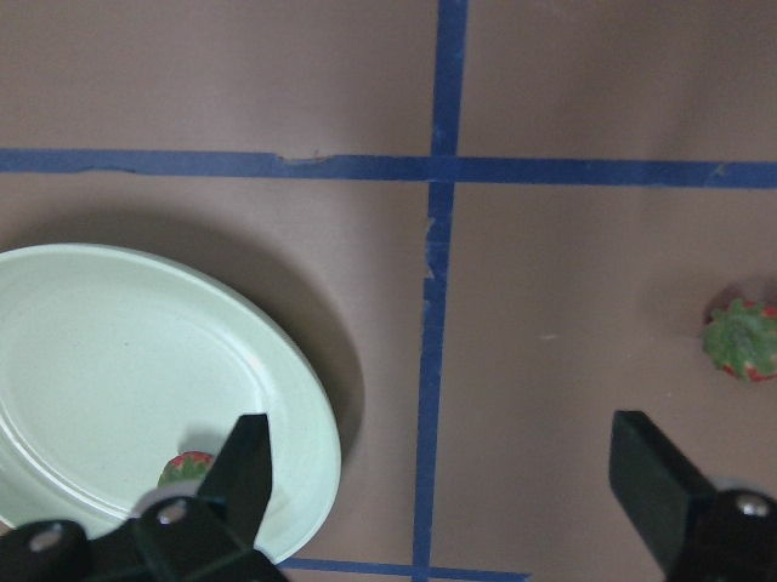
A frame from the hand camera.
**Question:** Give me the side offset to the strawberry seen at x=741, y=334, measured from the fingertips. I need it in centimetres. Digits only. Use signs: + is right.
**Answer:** 11.6

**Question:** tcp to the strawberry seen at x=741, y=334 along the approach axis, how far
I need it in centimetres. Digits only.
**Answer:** 5.9

